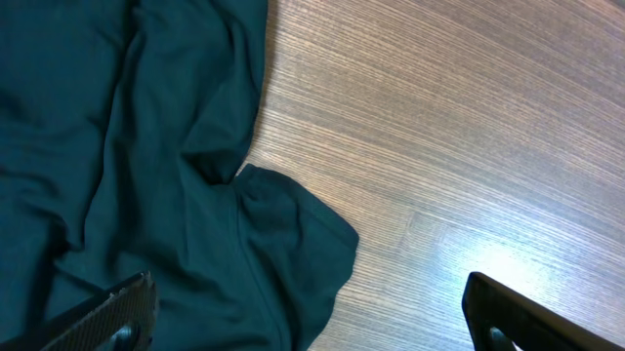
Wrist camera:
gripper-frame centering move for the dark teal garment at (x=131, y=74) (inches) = left 5.5 and up 1.4
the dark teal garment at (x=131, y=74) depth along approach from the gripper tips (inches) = 7.1
